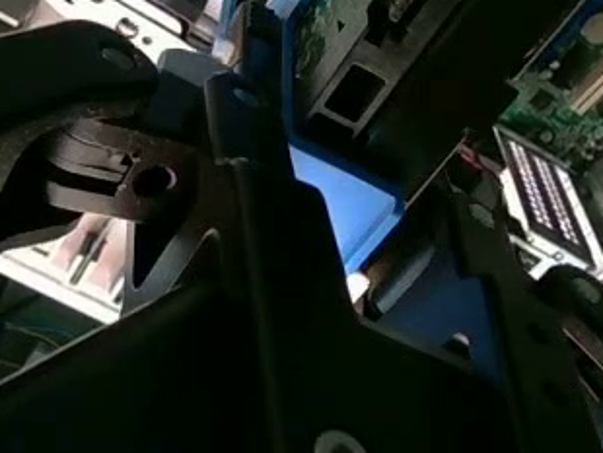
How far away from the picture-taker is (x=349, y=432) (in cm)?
7.4

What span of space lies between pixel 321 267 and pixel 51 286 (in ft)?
1.874

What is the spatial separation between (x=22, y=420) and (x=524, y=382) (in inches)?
2.19

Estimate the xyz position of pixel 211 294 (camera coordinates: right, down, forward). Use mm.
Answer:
(-10, 7, 85)

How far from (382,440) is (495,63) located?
0.066 metres

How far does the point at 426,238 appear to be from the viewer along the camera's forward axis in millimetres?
129

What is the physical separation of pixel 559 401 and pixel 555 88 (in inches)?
16.25

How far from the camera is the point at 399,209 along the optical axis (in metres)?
0.131

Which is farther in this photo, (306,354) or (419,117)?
(419,117)

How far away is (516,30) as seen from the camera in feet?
0.376

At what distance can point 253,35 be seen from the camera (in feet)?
0.455

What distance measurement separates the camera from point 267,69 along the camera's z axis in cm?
13.1

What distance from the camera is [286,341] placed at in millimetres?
77

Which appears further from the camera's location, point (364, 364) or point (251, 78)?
point (251, 78)

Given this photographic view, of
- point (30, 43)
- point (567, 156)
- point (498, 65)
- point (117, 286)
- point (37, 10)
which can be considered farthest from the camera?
point (117, 286)

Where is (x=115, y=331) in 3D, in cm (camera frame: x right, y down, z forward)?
(-1.8, 1.0, 7.6)

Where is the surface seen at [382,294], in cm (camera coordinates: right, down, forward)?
(1.3, 1.1, 13.1)

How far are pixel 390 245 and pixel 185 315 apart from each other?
0.061m

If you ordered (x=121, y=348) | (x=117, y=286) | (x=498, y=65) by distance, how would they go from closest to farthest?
(x=121, y=348) → (x=498, y=65) → (x=117, y=286)

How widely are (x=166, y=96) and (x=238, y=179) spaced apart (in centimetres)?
2.6

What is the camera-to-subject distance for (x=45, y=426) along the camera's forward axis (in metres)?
0.065

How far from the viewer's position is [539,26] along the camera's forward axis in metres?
0.114

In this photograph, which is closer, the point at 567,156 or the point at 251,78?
the point at 251,78
